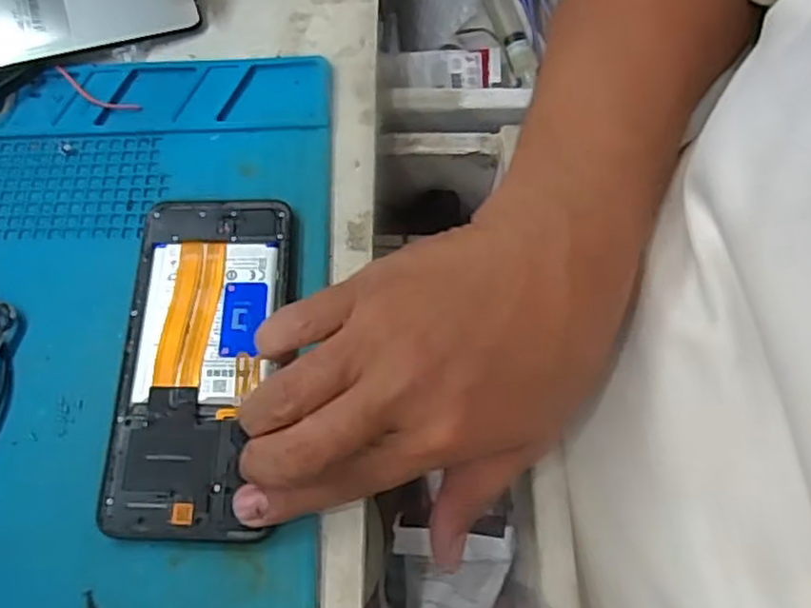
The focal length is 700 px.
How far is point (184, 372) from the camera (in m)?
0.325
